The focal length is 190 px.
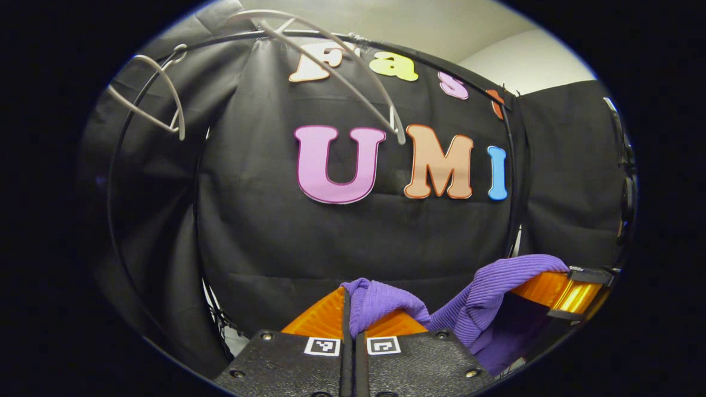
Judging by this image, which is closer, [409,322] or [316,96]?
[409,322]

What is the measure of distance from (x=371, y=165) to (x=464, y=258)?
558 mm

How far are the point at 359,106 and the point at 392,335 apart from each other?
70.3cm

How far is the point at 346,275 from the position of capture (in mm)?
598

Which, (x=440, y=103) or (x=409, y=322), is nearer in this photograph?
(x=409, y=322)

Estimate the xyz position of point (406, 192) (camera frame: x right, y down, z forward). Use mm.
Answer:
(183, -24, 628)

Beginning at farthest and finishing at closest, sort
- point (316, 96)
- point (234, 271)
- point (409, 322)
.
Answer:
point (316, 96) > point (234, 271) > point (409, 322)

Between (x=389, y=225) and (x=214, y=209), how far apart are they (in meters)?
0.582

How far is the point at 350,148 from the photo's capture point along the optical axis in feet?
1.979

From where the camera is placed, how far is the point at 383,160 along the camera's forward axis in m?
0.617

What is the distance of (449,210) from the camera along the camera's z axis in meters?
0.650

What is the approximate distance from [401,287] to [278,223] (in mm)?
497

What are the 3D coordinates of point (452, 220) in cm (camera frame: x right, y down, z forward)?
(37.9, 9.4, 64.7)

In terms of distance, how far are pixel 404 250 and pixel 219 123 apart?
829mm

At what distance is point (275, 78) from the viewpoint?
0.562 meters

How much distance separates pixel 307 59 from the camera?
1.920 ft

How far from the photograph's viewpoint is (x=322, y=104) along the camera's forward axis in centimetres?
59.0

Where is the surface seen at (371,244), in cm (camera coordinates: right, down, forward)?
(6.0, 17.2, 61.4)

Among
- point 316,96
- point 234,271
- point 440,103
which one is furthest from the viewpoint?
point 440,103

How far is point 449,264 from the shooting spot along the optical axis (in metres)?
0.628

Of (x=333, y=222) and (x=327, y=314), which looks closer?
(x=327, y=314)

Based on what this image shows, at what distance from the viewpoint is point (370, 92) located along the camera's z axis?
619 mm

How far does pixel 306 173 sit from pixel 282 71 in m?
0.520
